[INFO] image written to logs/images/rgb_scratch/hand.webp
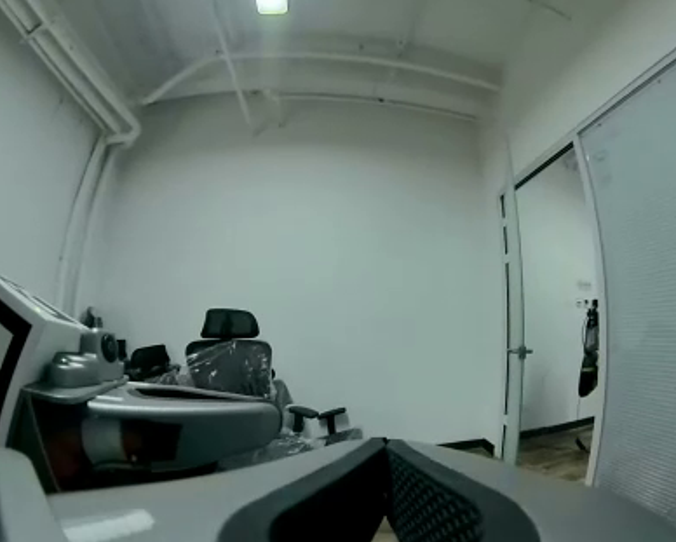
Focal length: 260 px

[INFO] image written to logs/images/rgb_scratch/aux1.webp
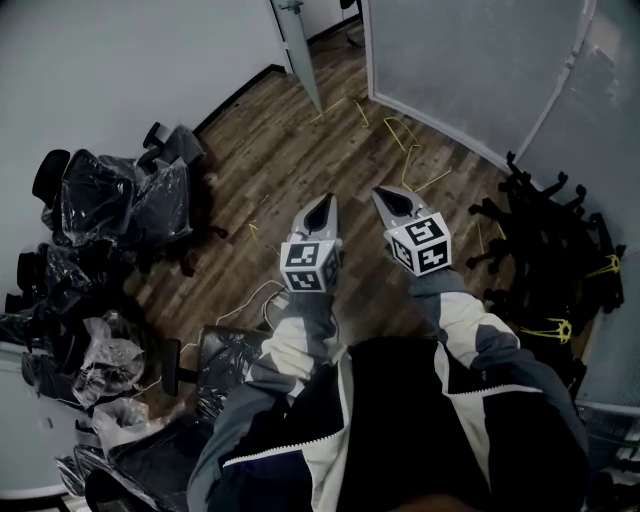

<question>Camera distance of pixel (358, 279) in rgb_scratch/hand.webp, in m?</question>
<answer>2.11 m</answer>
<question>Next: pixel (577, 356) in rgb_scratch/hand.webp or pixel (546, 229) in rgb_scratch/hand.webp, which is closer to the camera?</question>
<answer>pixel (577, 356) in rgb_scratch/hand.webp</answer>
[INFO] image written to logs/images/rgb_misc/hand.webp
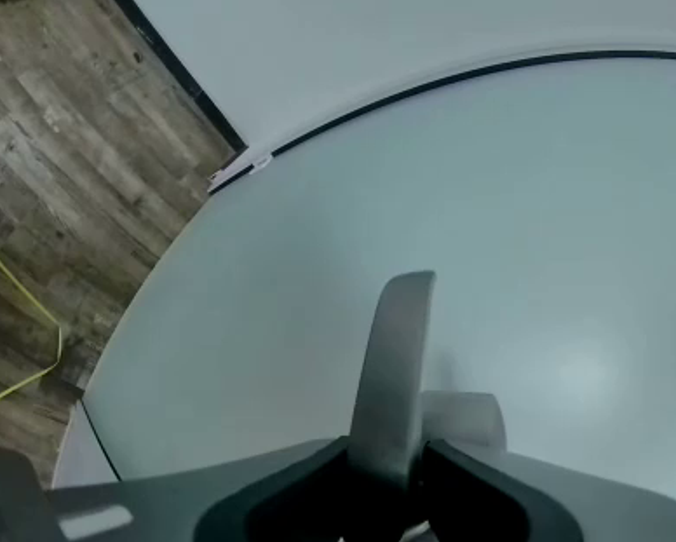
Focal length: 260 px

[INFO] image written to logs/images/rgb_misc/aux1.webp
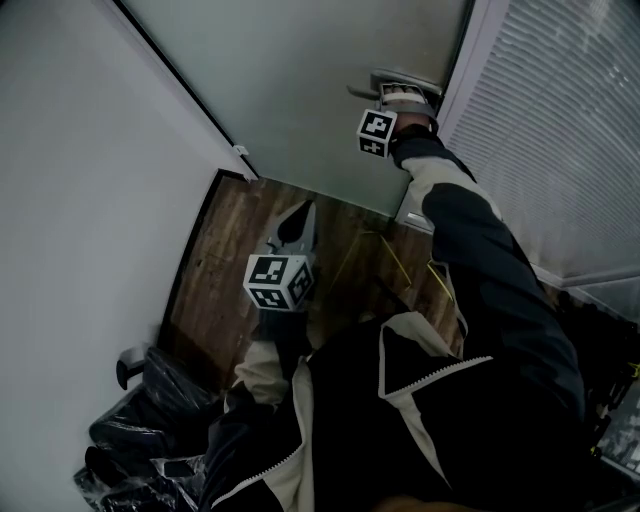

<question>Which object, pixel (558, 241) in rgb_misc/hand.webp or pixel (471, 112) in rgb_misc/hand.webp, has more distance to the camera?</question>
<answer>pixel (471, 112) in rgb_misc/hand.webp</answer>
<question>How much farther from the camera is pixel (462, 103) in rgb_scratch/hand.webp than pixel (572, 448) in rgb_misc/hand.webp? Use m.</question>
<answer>2.14 m</answer>
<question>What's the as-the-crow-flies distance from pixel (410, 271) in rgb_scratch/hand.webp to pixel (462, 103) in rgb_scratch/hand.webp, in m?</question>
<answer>1.76 m</answer>
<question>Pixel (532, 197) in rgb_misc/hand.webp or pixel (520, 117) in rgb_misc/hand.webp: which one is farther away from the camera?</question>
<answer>pixel (520, 117) in rgb_misc/hand.webp</answer>
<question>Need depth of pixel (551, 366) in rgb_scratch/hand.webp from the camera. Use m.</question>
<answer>1.26 m</answer>
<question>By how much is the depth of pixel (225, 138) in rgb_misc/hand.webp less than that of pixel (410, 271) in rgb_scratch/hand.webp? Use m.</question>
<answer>1.03 m</answer>
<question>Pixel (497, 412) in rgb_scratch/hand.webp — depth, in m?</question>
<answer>1.70 m</answer>
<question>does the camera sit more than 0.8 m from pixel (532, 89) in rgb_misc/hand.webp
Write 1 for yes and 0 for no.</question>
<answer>0</answer>
